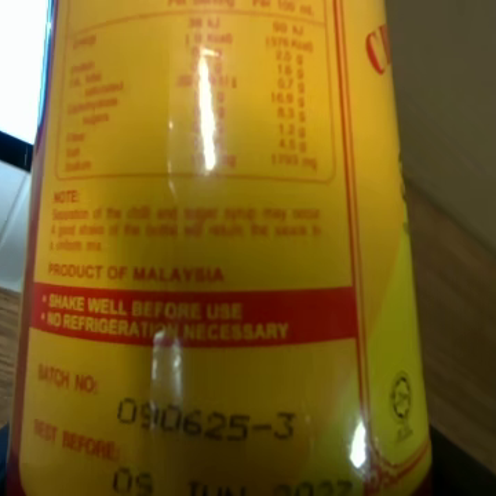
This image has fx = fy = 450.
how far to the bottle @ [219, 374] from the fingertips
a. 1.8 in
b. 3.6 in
a.
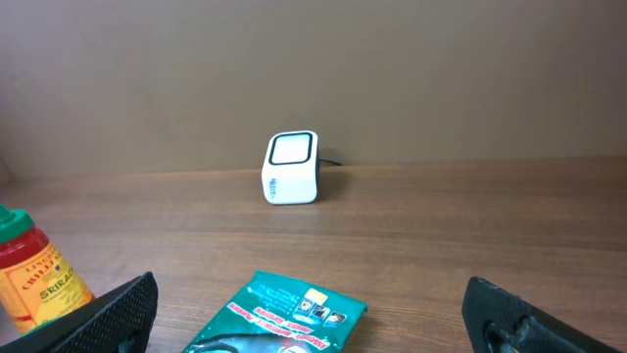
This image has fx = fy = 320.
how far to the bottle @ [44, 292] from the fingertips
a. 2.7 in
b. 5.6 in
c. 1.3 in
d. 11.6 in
d.
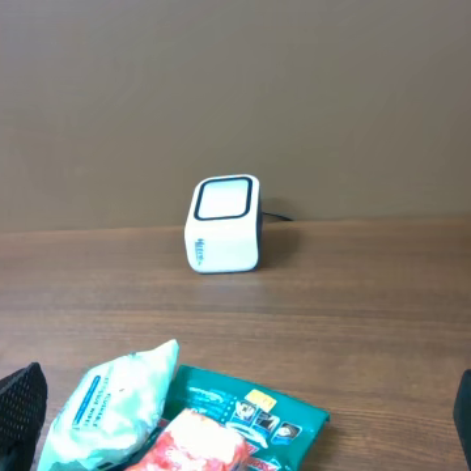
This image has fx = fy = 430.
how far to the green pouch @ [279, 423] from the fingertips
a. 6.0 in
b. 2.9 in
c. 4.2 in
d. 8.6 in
d.
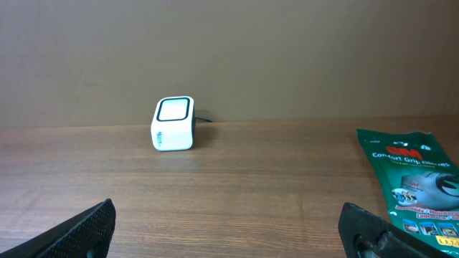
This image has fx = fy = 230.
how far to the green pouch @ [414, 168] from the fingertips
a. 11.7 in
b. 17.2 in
b.
